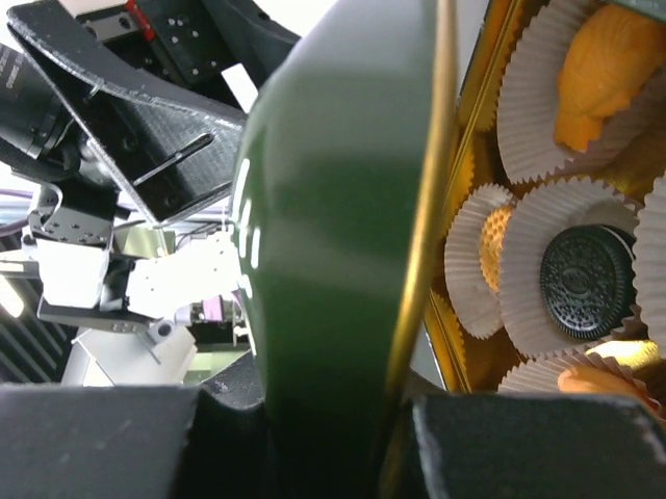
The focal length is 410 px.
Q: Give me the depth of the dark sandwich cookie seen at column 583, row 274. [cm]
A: 15.5 cm.
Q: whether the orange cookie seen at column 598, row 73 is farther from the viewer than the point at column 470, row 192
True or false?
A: False.
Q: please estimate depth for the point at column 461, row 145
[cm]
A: 20.7 cm.
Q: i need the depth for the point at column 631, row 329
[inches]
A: 5.1 in.
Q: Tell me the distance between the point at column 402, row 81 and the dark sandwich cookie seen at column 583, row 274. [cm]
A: 13.0 cm.
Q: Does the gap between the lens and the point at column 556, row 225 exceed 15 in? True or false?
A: False.
